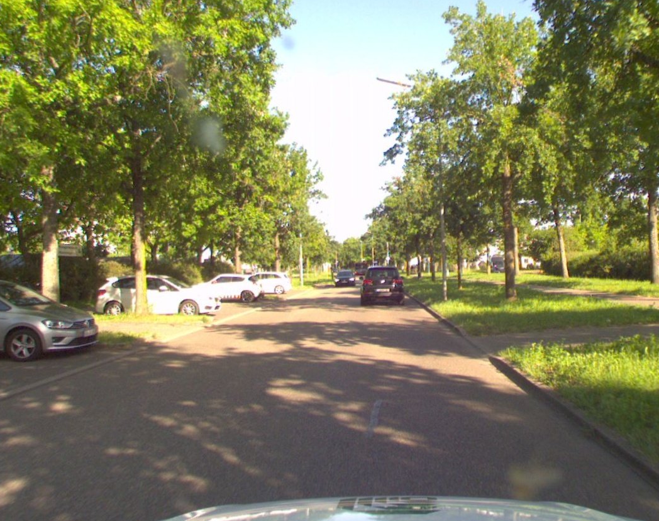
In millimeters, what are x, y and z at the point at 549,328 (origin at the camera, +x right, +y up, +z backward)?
(4775, -1441, -12808)

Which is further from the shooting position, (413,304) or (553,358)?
(413,304)

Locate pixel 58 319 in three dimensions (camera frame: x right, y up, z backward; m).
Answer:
(-5.17, -1.12, -12.25)

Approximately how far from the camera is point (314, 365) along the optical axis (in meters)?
9.60

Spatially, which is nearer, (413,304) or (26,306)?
(26,306)

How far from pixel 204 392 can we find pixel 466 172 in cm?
1861

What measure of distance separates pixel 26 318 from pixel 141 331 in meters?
3.95

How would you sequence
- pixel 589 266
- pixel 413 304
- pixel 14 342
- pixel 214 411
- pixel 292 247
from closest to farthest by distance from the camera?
pixel 214 411, pixel 14 342, pixel 413 304, pixel 589 266, pixel 292 247

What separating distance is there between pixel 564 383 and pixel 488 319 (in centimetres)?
804

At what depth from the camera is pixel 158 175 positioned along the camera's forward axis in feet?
66.5

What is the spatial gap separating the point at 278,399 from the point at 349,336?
6.22m

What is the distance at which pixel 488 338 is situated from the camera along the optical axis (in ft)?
40.1

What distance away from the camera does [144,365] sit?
35.6 ft

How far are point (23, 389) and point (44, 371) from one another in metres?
1.44

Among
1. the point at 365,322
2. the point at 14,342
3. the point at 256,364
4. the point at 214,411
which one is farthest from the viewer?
the point at 365,322

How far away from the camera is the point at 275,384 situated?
321 inches

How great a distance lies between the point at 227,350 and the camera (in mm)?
12074

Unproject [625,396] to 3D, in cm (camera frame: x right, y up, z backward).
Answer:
(276, -124, -544)

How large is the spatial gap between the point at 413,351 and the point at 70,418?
5910mm

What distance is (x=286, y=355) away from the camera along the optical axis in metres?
10.8

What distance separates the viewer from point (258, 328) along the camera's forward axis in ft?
53.7

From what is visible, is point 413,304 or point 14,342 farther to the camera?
point 413,304

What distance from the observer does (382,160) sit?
20247 mm
